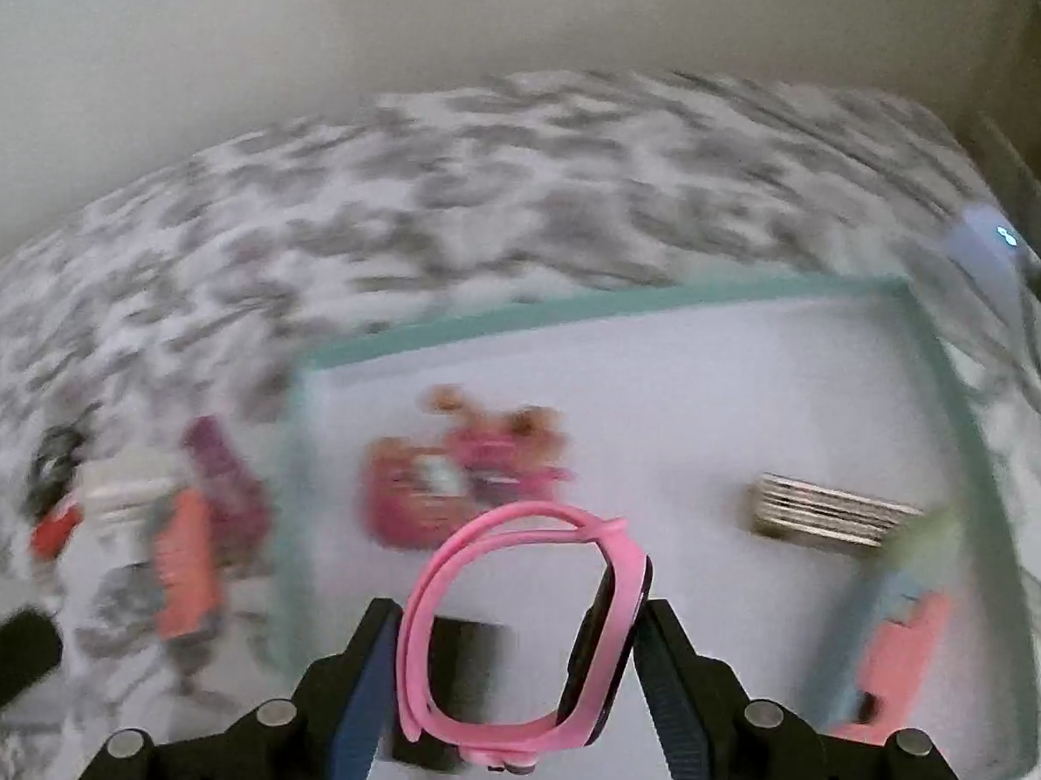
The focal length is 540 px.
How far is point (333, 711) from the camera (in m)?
0.08
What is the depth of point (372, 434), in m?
0.23
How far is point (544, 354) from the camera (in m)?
0.23
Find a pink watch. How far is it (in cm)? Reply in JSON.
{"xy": [598, 660], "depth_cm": 10.4}
